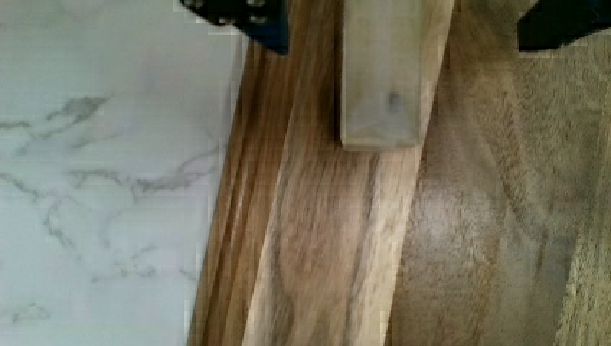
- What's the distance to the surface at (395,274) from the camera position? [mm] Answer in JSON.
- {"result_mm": 206}
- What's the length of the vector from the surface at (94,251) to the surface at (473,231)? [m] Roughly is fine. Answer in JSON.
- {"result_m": 0.19}
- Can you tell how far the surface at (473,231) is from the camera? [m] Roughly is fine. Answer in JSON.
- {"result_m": 0.20}
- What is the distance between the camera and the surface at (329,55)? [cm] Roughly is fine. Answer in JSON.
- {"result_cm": 21}
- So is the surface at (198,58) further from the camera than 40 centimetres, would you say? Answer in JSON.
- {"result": false}
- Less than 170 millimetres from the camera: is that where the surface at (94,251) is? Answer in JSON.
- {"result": false}
